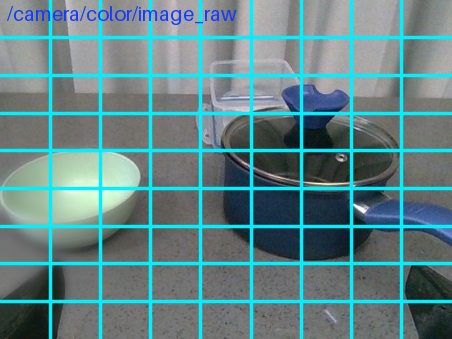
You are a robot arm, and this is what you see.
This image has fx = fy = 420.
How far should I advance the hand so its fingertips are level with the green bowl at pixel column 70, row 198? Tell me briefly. About 31.3 cm, forward only.
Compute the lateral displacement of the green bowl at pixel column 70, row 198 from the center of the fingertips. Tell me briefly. Estimate: 14.5 cm to the left.
